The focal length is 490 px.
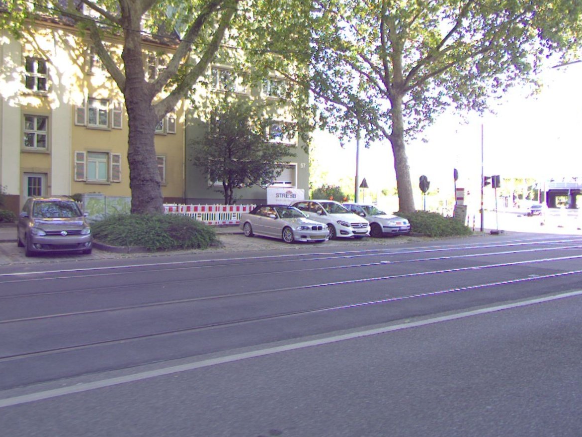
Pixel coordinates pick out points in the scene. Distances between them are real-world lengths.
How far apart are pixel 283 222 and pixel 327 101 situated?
386 inches

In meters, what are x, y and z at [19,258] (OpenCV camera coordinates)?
(-7.02, 1.00, 11.97)

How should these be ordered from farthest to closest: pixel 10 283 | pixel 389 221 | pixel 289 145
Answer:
pixel 289 145, pixel 389 221, pixel 10 283

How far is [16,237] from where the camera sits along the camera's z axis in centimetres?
1440

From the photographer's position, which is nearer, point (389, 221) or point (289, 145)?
point (389, 221)

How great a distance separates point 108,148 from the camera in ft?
87.3

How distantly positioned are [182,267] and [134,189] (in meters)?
6.84

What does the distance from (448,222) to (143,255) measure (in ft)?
52.3

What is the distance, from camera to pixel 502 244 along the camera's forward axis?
16.9 m

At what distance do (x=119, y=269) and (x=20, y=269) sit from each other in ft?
6.64

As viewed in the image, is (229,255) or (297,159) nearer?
(229,255)

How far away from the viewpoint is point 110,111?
26529mm

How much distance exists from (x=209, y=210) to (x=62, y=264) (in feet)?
43.8

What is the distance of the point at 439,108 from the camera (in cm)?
3405

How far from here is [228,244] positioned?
1654 cm

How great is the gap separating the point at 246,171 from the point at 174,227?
48.0 ft

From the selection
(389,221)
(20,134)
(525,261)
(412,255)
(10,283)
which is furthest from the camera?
(20,134)

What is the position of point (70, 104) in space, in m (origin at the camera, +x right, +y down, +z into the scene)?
(-11.97, -5.92, 25.14)

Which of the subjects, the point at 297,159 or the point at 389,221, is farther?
the point at 297,159

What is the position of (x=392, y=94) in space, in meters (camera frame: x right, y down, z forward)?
(5.16, -6.16, 25.91)

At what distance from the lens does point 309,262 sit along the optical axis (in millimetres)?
11392

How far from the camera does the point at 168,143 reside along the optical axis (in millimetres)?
28971

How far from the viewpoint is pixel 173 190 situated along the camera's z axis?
2933 cm
